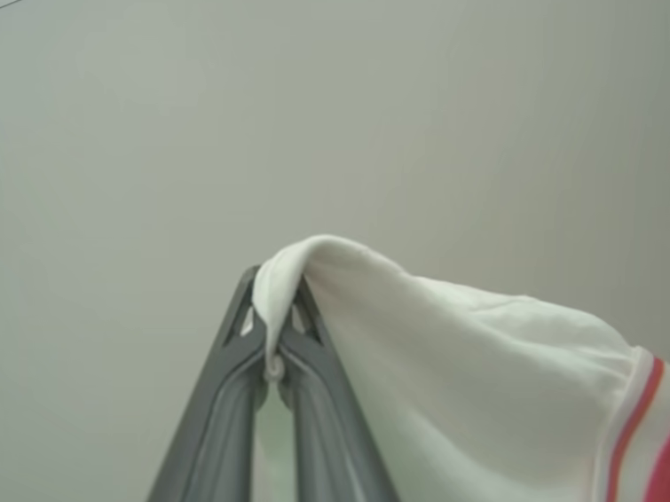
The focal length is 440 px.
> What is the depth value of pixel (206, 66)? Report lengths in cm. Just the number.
47.5
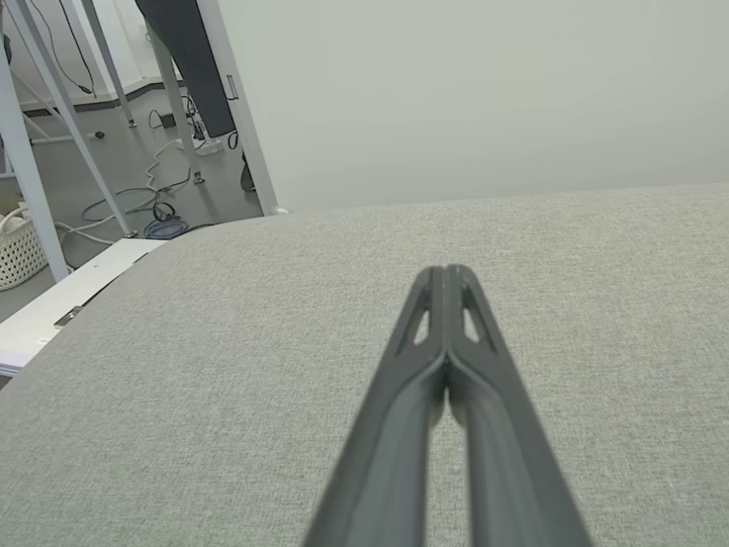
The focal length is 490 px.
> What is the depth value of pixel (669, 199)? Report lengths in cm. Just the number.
40.5
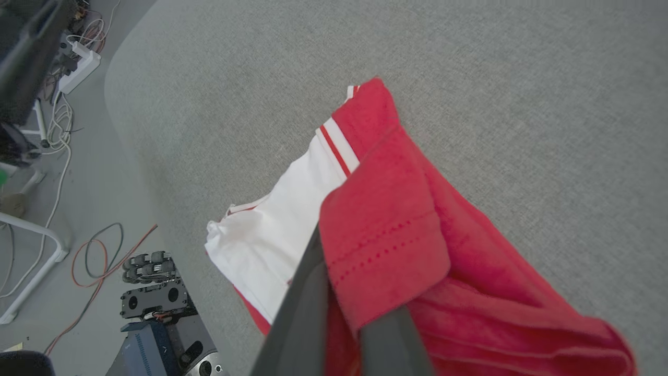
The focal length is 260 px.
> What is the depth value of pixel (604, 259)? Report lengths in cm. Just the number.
12.9
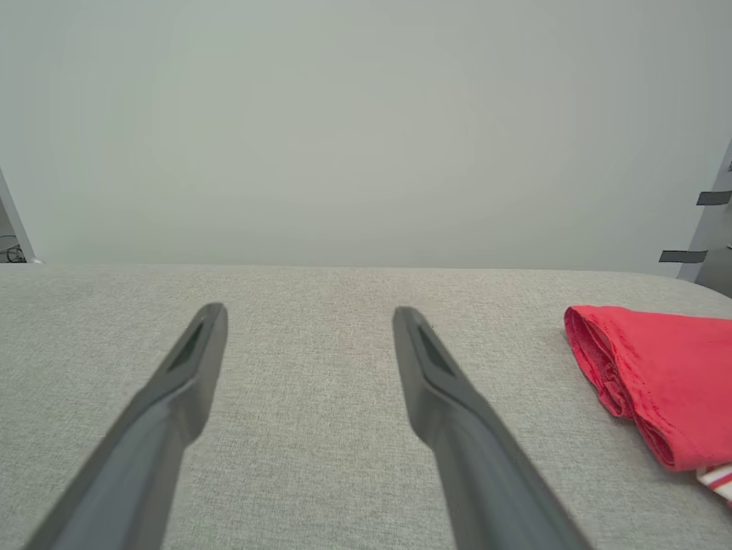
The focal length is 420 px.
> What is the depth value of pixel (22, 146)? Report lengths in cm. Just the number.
65.8
